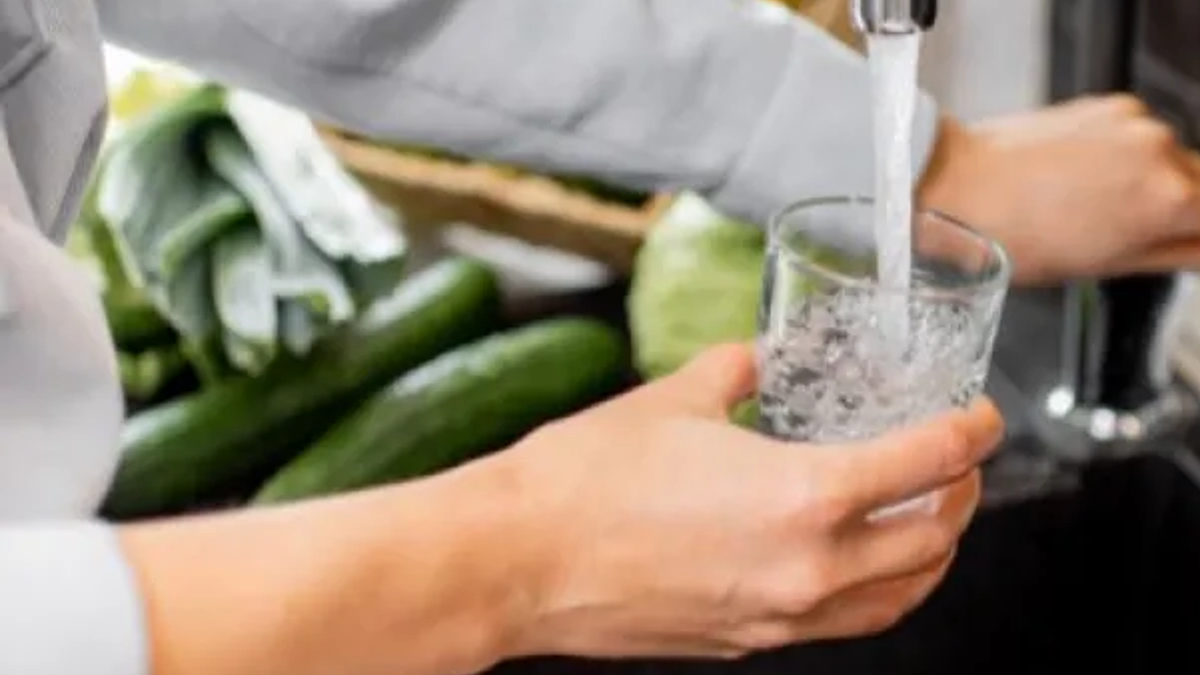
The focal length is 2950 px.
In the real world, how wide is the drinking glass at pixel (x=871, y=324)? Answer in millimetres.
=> Somewhere near 90 mm.
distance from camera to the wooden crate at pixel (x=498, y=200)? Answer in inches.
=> I'd estimate 54 in.
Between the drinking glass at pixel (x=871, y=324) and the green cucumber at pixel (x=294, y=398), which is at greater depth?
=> The green cucumber lies farther out.
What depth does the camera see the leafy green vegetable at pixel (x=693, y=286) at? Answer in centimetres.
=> 128 cm, roughly.
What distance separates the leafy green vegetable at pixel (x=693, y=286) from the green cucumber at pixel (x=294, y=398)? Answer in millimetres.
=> Estimated: 178 mm.
